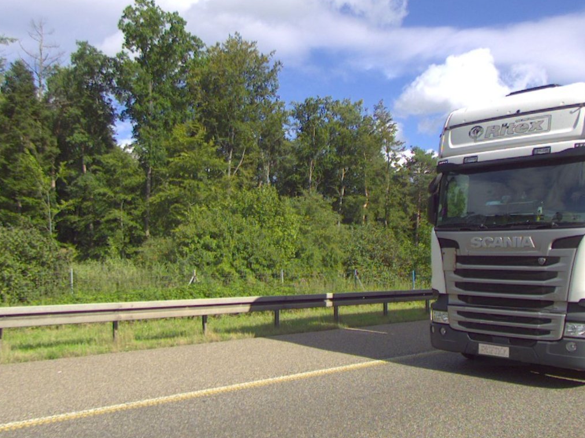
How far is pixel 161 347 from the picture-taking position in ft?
30.7

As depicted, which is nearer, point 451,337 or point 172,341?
point 451,337

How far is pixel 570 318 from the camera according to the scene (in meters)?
7.08

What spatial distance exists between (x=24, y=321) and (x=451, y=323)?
20.8ft

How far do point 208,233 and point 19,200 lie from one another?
39707 millimetres

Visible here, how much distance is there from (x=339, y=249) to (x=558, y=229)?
18.4 metres

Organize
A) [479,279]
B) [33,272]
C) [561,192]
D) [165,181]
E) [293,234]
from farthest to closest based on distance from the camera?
[165,181] → [293,234] → [33,272] → [561,192] → [479,279]

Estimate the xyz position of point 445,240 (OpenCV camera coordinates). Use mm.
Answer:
(2099, 308, 8244)

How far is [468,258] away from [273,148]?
7320 cm

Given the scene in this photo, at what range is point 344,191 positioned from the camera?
77.9 metres

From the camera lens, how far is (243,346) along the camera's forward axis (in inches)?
379

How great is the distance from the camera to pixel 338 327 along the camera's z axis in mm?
12537

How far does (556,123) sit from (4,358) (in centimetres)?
806

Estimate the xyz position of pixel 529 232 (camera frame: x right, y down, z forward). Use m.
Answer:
(2.89, 0.17, 7.39)

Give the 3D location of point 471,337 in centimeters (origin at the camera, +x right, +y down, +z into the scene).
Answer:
(236, 154, 786)

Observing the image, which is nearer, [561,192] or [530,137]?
[530,137]

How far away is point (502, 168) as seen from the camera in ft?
32.1

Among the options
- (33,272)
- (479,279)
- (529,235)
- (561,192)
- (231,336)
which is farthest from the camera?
(33,272)

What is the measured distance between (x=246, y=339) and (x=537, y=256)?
5.22m

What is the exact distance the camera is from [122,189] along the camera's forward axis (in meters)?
57.4

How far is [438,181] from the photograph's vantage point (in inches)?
326

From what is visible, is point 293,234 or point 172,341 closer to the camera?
point 172,341

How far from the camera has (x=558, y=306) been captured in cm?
716
